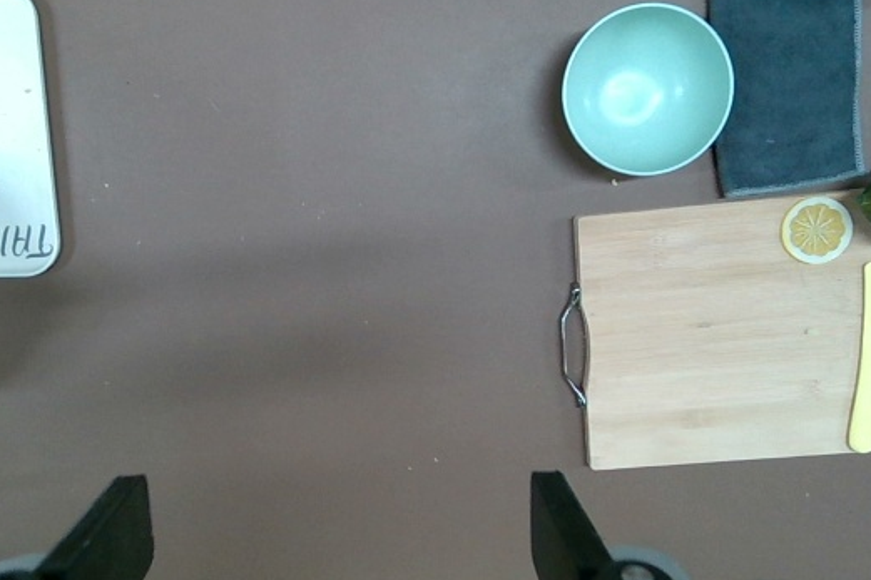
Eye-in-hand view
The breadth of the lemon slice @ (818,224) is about 2.3 in.
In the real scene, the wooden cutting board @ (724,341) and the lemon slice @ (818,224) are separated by 5.0 in, point to point.
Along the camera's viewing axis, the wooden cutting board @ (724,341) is 22.5 in out.
